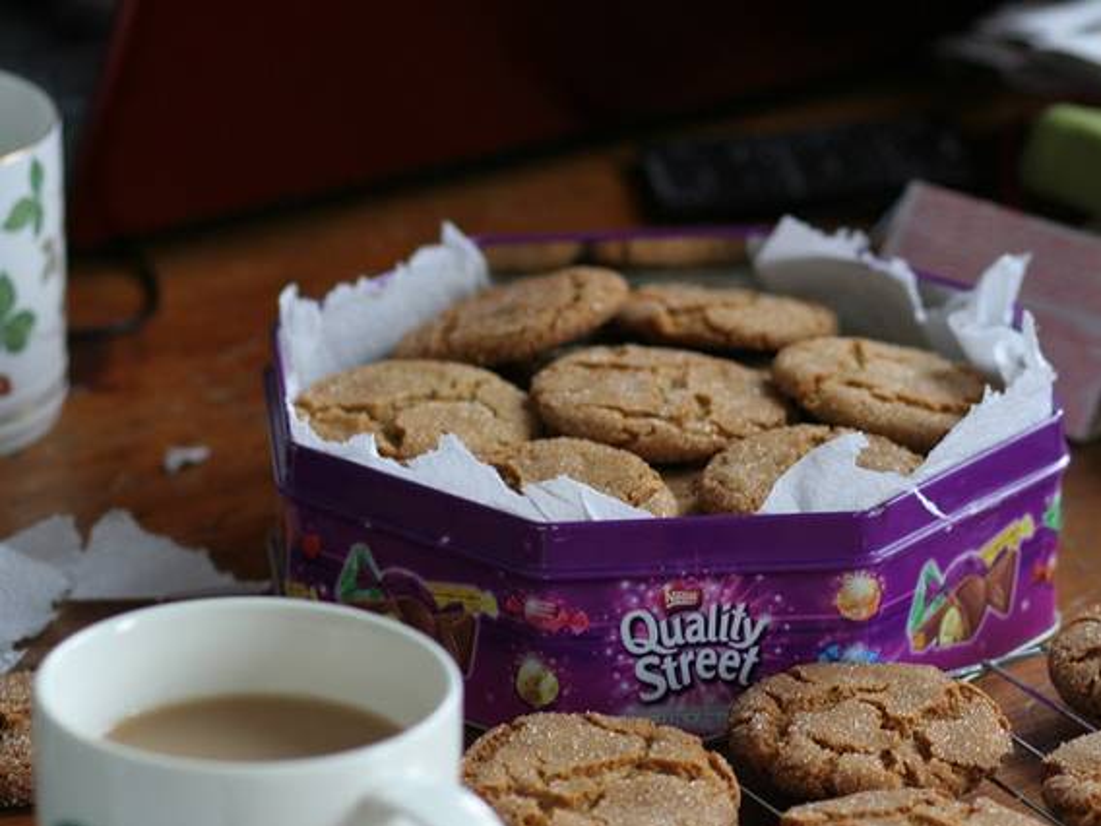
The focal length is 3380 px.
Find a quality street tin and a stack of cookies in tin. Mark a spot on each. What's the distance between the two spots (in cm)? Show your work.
Quality street tin: at (681, 580), depth ≈ 90.6 cm
Stack of cookies in tin: at (644, 386), depth ≈ 98.6 cm
Gap across the image ≈ 5.6 cm
Depth gap = 98.6 - 90.6 = 8.0 cm
Distance = sqrt(gap across the image^2 + depth gap^2) = sqrt(5.6^2 + 8.0^2) = 9.8 cm
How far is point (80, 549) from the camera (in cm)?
103.8
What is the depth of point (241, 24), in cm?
118.9
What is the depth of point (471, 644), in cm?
92.3
